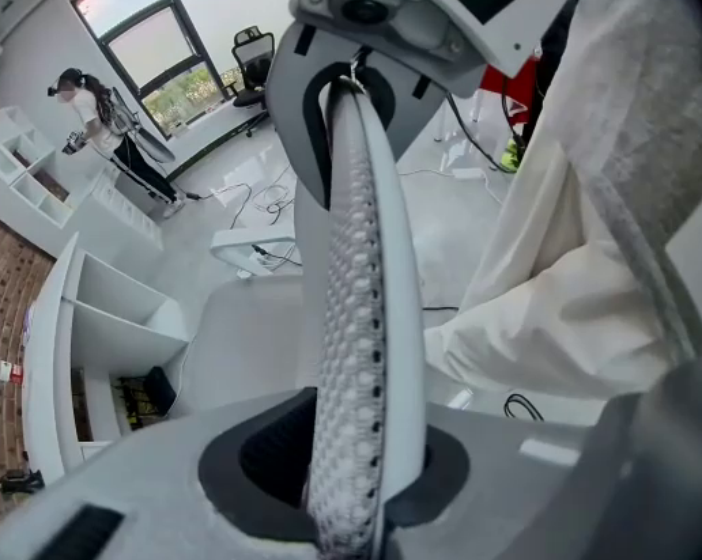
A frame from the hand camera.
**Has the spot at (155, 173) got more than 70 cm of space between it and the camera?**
Yep

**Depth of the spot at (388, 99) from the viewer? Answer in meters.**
0.095 m

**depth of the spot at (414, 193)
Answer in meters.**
1.205 m

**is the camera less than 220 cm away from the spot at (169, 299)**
Yep

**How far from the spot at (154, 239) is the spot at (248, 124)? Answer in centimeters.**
179.6 cm

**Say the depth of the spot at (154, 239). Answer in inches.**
48.3 in

